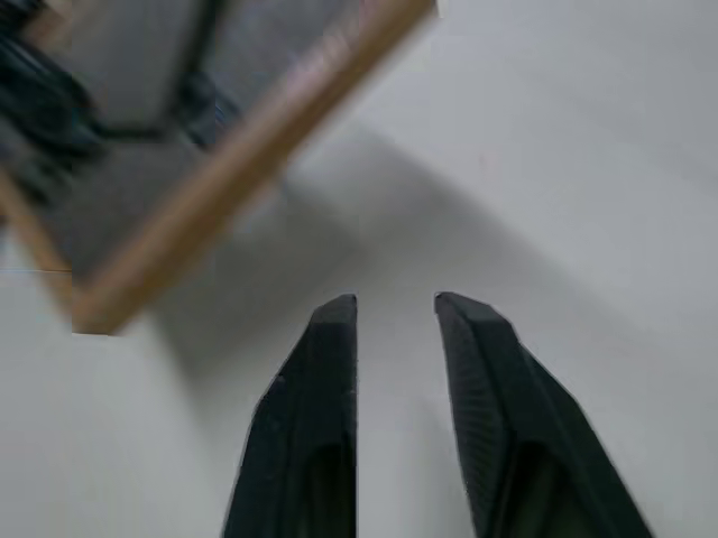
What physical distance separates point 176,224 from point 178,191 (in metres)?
0.012

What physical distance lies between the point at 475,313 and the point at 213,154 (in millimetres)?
107

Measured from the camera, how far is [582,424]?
2.43 inches

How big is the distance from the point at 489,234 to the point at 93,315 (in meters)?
0.158

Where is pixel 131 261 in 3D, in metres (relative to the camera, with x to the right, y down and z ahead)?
(-0.072, -0.002, 0.143)

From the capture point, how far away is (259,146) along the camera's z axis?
5.65 inches

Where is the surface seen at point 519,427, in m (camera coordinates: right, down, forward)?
(0.023, 0.022, 0.060)

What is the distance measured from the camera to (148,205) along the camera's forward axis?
0.151 meters

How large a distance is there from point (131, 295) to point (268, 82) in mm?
85

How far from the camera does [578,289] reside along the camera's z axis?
16.7cm

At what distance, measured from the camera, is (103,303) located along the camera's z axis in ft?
0.467

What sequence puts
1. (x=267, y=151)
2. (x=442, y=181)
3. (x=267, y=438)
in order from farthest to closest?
(x=442, y=181) → (x=267, y=151) → (x=267, y=438)

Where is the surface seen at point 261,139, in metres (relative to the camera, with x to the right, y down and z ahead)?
(-0.030, -0.042, 0.143)

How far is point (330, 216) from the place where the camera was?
8.69 inches

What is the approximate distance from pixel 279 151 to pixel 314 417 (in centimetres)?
10.6

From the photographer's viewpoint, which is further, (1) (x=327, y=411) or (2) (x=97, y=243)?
(2) (x=97, y=243)

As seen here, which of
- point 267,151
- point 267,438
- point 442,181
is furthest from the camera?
point 442,181

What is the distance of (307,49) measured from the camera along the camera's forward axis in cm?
14.8

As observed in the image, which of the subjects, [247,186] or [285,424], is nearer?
[285,424]

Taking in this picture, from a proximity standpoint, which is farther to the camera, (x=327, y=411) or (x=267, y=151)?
(x=267, y=151)

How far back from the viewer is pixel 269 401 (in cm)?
6.7

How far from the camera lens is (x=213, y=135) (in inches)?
5.91
